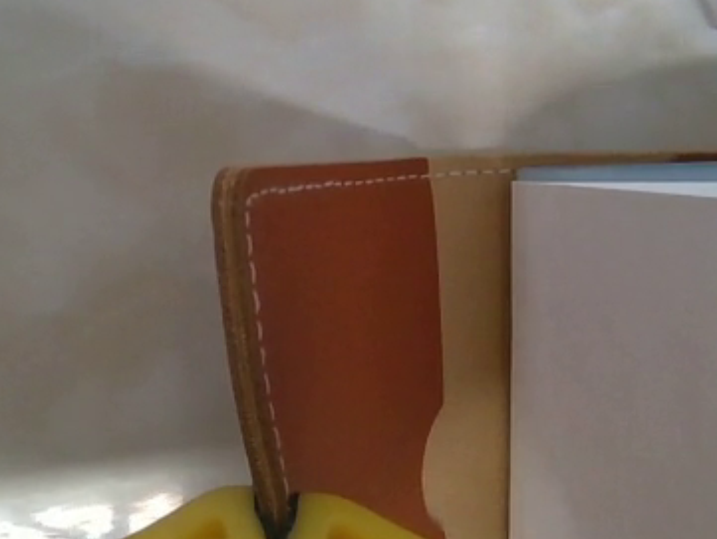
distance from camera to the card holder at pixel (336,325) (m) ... 0.126
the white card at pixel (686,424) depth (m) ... 0.106
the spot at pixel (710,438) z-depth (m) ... 0.102
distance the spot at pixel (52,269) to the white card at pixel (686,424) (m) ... 0.092
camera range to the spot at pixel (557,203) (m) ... 0.127
